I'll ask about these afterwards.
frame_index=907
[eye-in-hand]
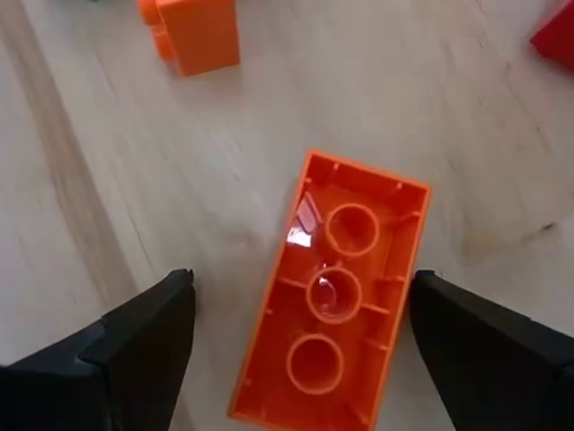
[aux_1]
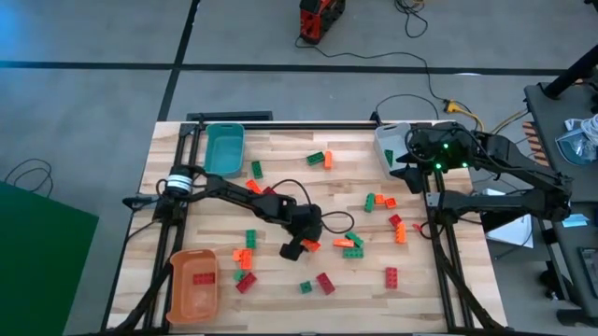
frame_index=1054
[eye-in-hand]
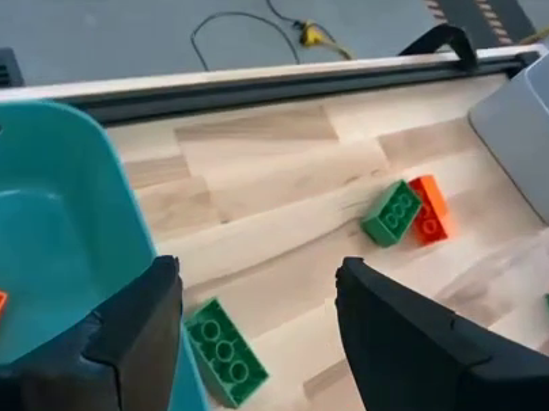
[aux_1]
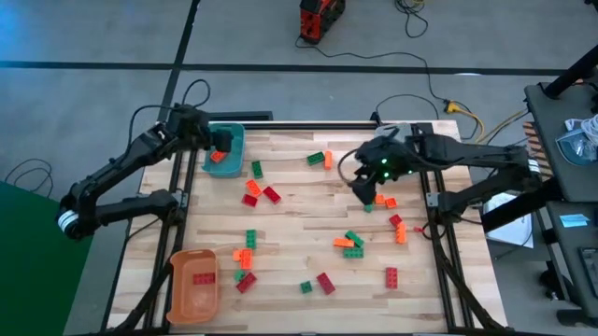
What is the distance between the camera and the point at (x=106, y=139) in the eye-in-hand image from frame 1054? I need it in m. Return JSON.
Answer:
{"answer_m": 0.23}
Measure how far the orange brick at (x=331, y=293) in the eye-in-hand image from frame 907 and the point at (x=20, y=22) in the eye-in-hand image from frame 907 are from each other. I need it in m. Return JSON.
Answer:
{"answer_m": 0.13}
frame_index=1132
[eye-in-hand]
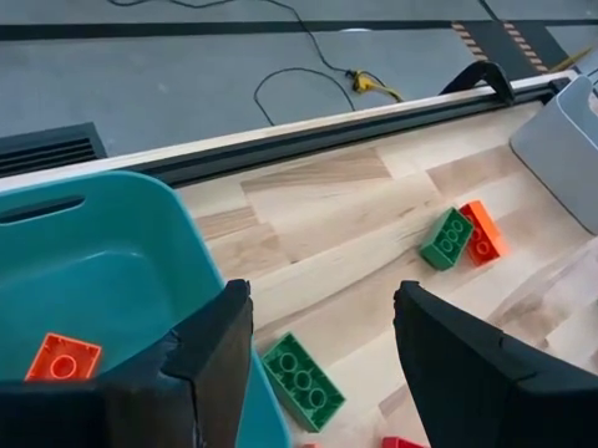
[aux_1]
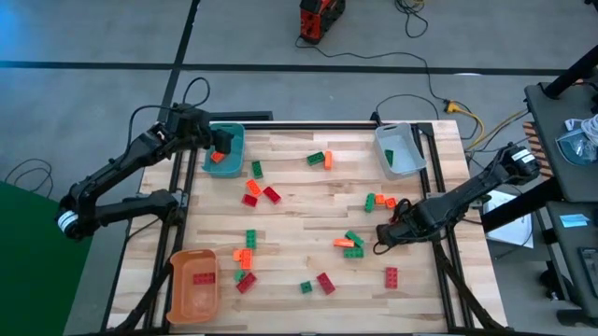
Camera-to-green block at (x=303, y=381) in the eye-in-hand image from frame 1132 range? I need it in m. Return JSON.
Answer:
{"answer_m": 0.29}
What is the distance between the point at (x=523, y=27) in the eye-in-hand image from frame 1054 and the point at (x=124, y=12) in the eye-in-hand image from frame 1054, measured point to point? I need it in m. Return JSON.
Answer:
{"answer_m": 2.72}
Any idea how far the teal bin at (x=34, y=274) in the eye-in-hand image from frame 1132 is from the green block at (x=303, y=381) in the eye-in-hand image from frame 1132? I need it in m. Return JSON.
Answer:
{"answer_m": 0.20}
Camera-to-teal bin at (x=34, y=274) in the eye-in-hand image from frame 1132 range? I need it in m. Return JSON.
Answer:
{"answer_m": 0.26}
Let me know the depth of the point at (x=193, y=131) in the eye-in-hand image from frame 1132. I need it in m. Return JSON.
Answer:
{"answer_m": 1.40}
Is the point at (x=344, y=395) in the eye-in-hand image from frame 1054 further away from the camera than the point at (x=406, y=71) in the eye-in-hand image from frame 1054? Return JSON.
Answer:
{"answer": false}
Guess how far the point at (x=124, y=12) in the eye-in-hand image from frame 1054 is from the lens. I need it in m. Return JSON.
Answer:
{"answer_m": 1.42}
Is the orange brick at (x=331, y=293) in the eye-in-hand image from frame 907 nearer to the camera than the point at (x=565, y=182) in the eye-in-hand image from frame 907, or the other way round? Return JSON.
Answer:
{"answer": "orange brick at (x=331, y=293) in the eye-in-hand image from frame 907"}
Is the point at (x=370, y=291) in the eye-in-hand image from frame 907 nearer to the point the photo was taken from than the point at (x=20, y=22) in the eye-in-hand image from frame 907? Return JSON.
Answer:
{"answer": true}
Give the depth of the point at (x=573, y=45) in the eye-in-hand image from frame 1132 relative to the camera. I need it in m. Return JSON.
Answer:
{"answer_m": 3.09}
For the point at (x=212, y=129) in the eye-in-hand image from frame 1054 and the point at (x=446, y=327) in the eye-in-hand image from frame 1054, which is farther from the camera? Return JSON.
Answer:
{"answer": "point at (x=212, y=129) in the eye-in-hand image from frame 1054"}
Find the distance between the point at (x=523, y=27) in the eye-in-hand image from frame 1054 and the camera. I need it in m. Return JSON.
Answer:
{"answer_m": 3.05}
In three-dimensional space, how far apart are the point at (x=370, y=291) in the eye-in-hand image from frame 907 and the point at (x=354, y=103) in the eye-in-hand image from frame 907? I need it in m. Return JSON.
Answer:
{"answer_m": 0.06}
